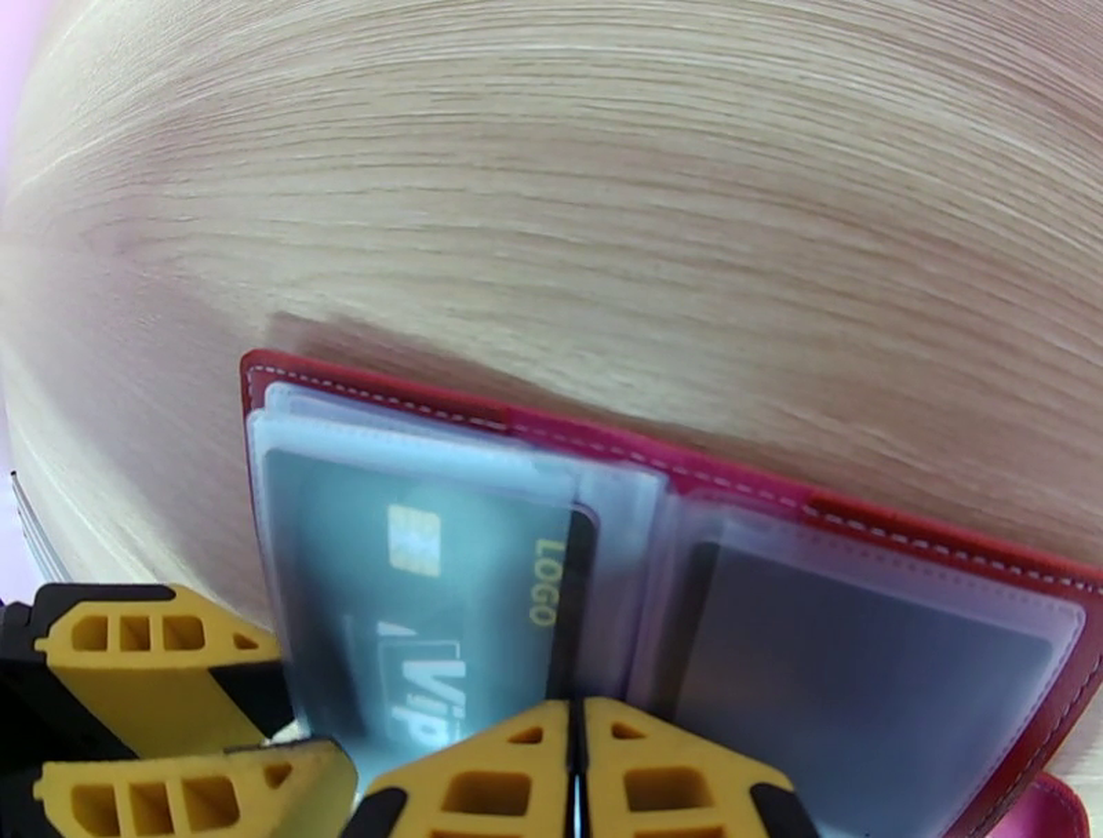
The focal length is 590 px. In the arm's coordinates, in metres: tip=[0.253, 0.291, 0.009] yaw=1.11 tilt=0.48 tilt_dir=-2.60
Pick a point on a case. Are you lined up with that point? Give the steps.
Case: at (499, 557)
Where the gripper would land: (597, 707)
Gap right in the image ≈ -0.012 m
Gap up in the image ≈ 0.031 m
Image right, in the arm's axes = (cos(yaw), sin(yaw)) = (cos(1.11), sin(1.11)) = (0.445, 0.896)
Image up, in the arm's axes = (-sin(yaw), cos(yaw)) = (-0.896, 0.445)
Move = gap right × image right + gap up × image up = -0.012 × (0.445, 0.896) + 0.031 × (-0.896, 0.445) = (-0.033, 0.003) m
New position = tip + move = (0.253, 0.291) + (-0.033, 0.003) = (0.220, 0.294) m
Distance to move = √((-0.033)² + 0.003²) = 0.033 m
Lined up (within 0.02 m)? 0.033 ≥ 0.02, so no
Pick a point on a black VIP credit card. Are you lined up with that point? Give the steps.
Black VIP credit card: at (457, 583)
Where the gripper would land: (597, 707)
Gap right in the image ≈ -0.020 m
Gap up in the image ≈ 0.026 m
Image right, in the arm's axes = (cos(yaw), sin(yaw)) = (cos(1.11), sin(1.11)) = (0.445, 0.896)
Image up, in the arm's axes = (-sin(yaw), cos(yaw)) = (-0.896, 0.445)
Move = gap right × image right + gap up × image up = -0.020 × (0.445, 0.896) + 0.026 × (-0.896, 0.445) = (-0.032, -0.006) m
New position = tip + move = (0.253, 0.291) + (-0.032, -0.006) = (0.221, 0.285) m
Distance to move = √((-0.032)² + (-0.006)²) = 0.033 m
Lined up (within 0.02 m)? 0.033 ≥ 0.02, so no
